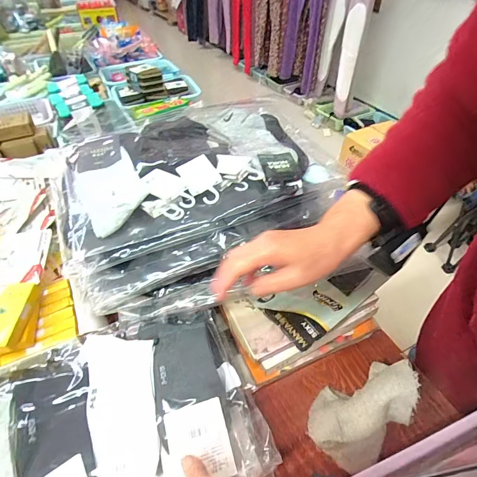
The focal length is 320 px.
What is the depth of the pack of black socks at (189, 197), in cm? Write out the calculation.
Endpoints: (60, 246), (324, 154)
Real size ≈ 44.7 cm
Apparent size = √((324 - 60)² + (246 - 154)²) = 280 px
Depth = focal length × real size / apparent size = 320 × 44.7 / 280 = 51.1 cm
